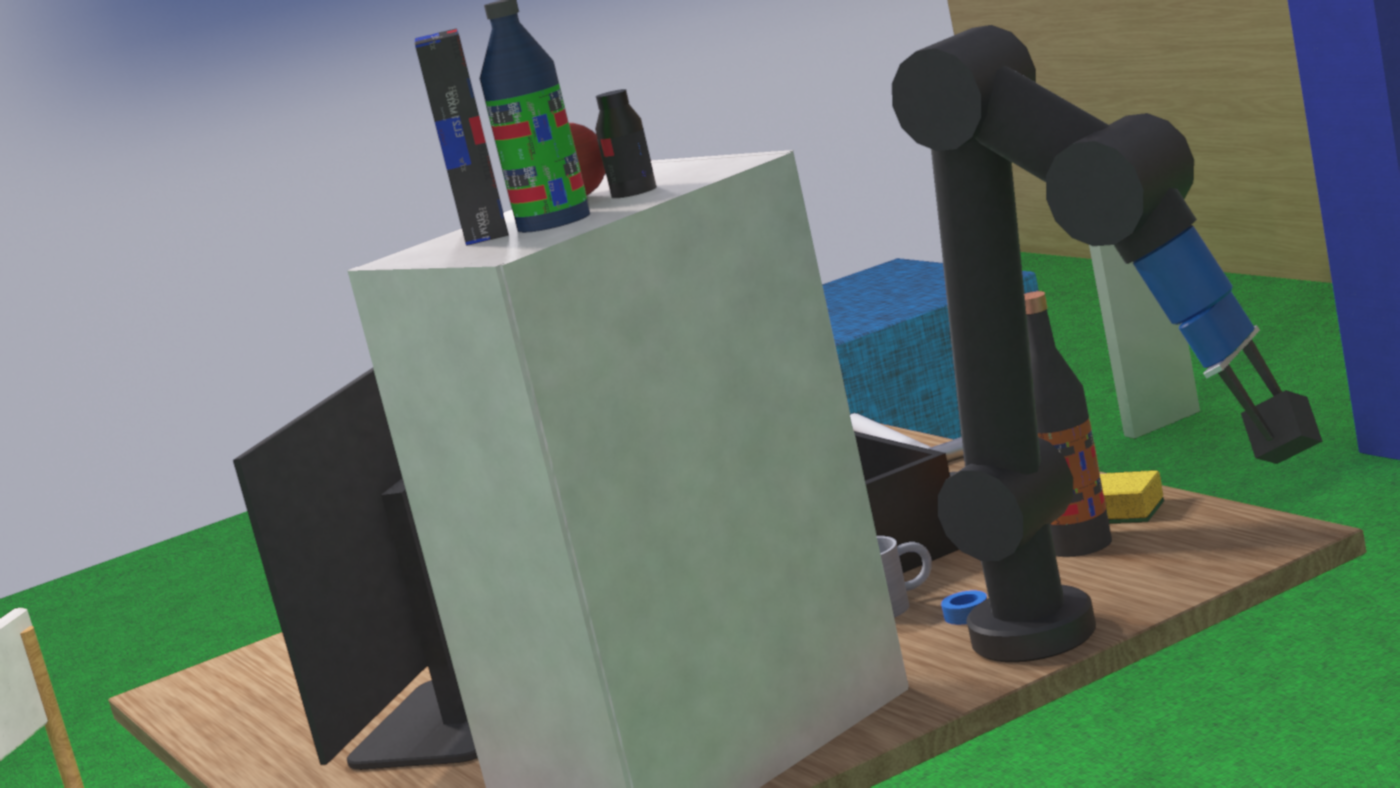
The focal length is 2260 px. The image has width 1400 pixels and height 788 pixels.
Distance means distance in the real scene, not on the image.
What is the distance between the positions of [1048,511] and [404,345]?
69.1 centimetres

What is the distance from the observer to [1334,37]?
16.360ft

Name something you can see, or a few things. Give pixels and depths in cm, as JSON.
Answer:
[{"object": "block", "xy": [1284, 426], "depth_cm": 209.3}, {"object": "bottle", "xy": [1067, 436], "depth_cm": 253.7}]

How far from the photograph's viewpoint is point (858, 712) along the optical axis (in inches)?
89.00

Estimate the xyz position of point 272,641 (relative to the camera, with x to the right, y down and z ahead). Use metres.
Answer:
(-0.555, 0.321, 2.932)

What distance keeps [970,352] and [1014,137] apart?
9.28 inches

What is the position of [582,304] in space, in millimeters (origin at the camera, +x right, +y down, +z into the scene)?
(-104, -79, 1993)

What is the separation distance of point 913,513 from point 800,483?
47.9 centimetres

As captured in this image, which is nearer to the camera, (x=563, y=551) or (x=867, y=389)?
(x=563, y=551)

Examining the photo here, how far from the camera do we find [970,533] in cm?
230.5

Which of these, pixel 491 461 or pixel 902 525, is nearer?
pixel 491 461

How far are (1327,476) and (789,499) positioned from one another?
3348 mm

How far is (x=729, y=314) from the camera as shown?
2.121 metres

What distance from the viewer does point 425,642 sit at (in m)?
2.456

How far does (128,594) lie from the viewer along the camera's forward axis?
6.532m

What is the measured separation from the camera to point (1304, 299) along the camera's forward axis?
266.20 inches

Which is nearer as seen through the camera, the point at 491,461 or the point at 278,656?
the point at 491,461

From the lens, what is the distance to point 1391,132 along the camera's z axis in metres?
4.929
